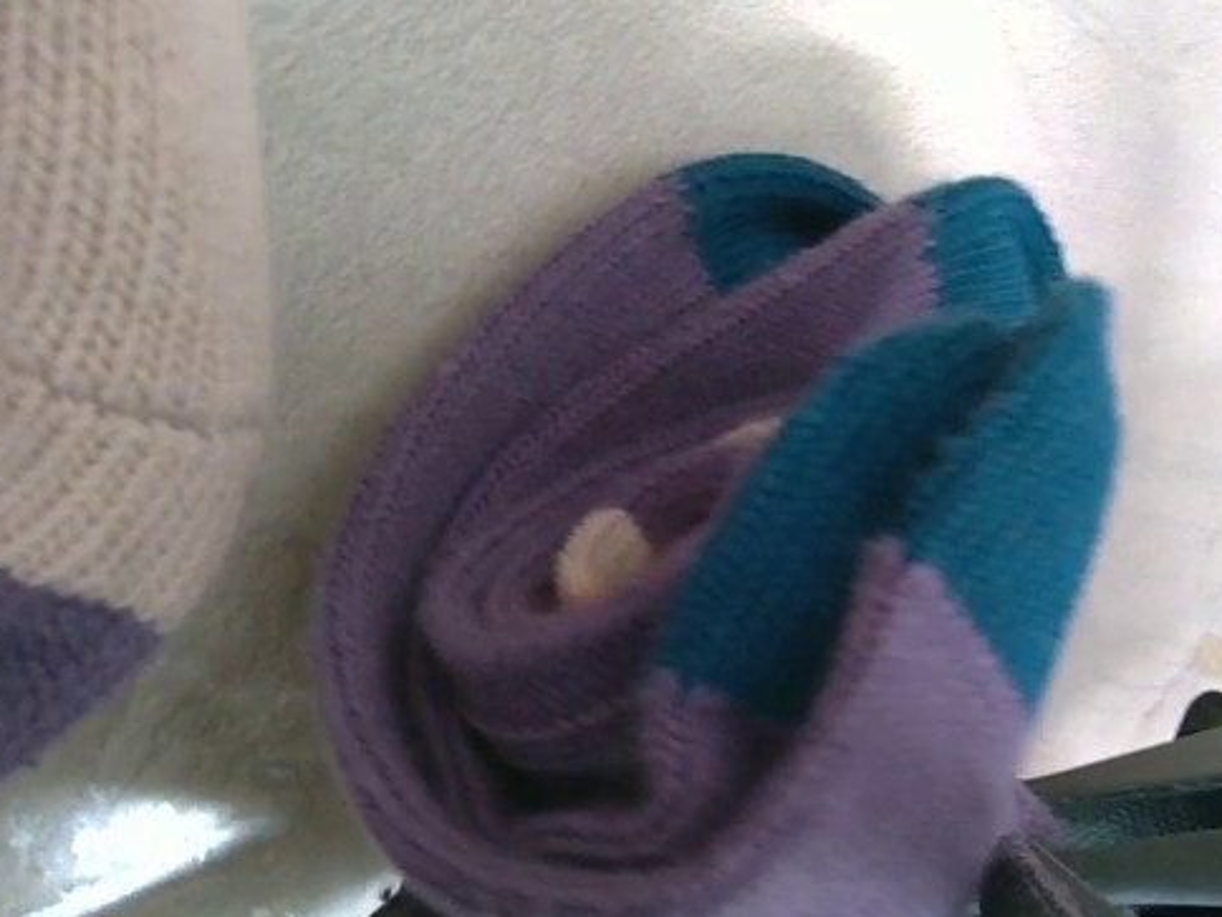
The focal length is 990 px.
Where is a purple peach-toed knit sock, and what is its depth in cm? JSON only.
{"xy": [715, 786], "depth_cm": 7.3}
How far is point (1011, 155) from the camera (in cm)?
15.2
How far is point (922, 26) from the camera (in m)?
0.130
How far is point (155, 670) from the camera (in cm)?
8.2
